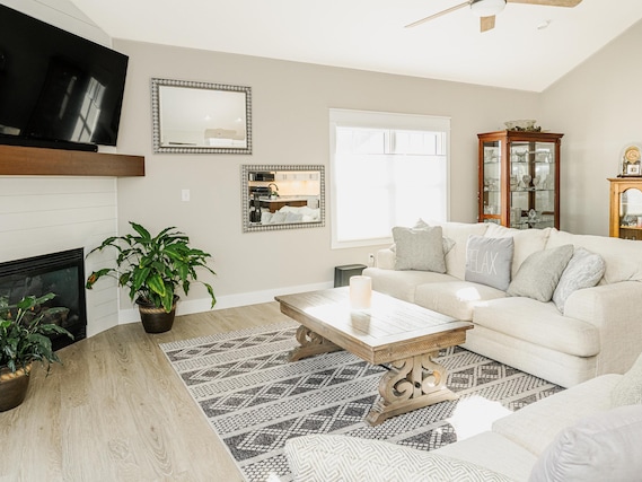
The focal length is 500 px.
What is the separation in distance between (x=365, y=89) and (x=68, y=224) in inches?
132

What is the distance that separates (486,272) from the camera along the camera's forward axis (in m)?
3.84

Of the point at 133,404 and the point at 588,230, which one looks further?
the point at 588,230

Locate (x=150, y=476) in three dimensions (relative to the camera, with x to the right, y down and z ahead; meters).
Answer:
(-0.73, 1.01, 2.14)

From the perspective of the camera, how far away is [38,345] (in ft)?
9.29

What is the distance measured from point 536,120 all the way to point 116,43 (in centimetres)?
544

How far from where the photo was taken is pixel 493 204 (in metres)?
6.27

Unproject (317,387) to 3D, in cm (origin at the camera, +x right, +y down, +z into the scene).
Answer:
(-2, 88, 300)

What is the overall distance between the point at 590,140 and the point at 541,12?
2132mm

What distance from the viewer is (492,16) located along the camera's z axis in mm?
3610

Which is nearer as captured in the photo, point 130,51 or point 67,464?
point 67,464

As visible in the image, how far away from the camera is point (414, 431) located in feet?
8.10

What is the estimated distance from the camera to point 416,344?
258cm

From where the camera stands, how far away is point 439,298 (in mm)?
3667

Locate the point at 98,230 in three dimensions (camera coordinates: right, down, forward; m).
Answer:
(-1.86, -0.09, 4.18)

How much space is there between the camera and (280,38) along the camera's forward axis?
4637mm

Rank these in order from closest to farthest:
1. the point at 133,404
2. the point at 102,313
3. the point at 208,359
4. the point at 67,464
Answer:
the point at 67,464 → the point at 133,404 → the point at 208,359 → the point at 102,313

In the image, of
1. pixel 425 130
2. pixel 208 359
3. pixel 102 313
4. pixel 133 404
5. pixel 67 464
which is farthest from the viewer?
pixel 425 130

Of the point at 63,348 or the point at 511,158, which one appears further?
the point at 511,158

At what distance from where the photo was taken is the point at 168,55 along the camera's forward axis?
4.45 meters

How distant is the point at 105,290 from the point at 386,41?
352cm

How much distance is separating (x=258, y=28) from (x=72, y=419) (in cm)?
342

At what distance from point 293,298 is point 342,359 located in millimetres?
536
